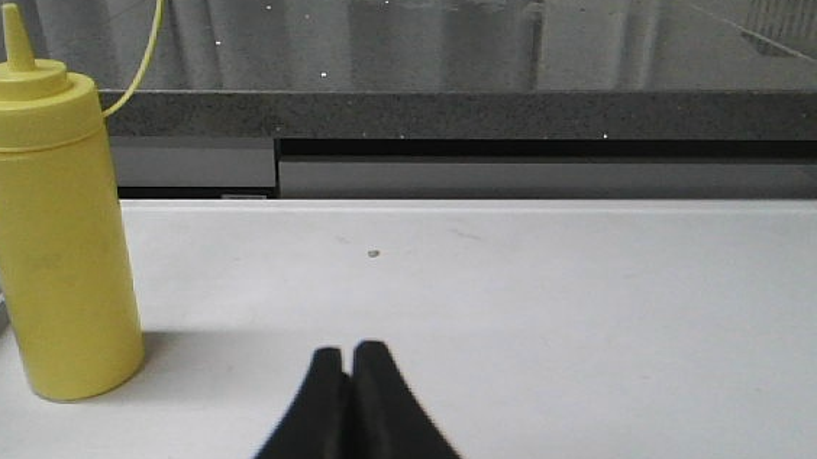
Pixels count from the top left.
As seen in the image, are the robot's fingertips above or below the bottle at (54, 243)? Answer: below
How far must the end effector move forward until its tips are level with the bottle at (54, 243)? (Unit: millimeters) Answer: 209 mm
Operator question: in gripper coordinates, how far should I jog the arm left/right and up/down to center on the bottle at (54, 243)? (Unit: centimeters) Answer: left by 14.2 cm / down by 6.4 cm
